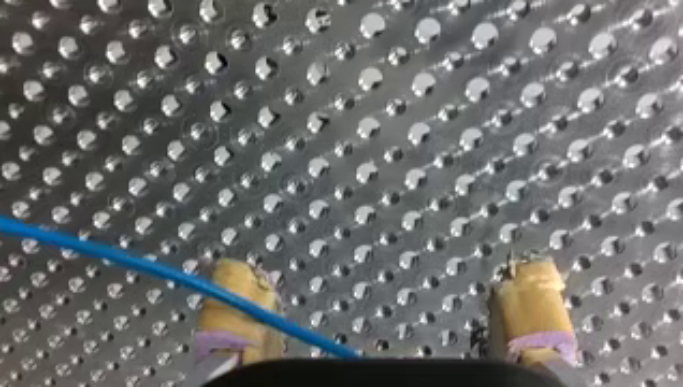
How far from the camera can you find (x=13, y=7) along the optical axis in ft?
0.839

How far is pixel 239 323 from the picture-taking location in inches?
4.70

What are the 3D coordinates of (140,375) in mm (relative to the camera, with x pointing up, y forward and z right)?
(-94, 343, -104)

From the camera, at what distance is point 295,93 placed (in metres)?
0.251

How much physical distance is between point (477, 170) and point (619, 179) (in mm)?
53

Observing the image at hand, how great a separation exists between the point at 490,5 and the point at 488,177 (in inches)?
2.59

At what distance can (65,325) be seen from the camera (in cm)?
33.6

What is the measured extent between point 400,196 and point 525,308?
0.148 meters

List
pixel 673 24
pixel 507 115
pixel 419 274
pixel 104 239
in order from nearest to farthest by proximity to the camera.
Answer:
pixel 673 24, pixel 507 115, pixel 419 274, pixel 104 239

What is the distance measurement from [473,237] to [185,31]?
0.138 meters

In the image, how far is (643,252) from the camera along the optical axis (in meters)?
0.250

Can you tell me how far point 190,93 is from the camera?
0.845 ft

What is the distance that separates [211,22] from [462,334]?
0.169 meters

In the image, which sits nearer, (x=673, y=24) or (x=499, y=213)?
(x=673, y=24)

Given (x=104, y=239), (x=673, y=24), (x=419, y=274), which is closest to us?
(x=673, y=24)

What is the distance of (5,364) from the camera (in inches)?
14.17

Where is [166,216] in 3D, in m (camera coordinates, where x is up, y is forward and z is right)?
(-0.010, 0.291, -0.077)

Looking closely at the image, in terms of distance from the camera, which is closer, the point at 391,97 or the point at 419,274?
the point at 391,97

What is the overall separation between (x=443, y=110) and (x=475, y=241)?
5.8 centimetres

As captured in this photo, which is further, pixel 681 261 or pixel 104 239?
pixel 104 239

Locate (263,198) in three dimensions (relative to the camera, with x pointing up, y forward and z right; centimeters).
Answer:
(-0.2, 27.5, -3.3)

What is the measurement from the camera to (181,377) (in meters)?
0.339

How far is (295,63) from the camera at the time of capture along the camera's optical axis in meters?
0.242
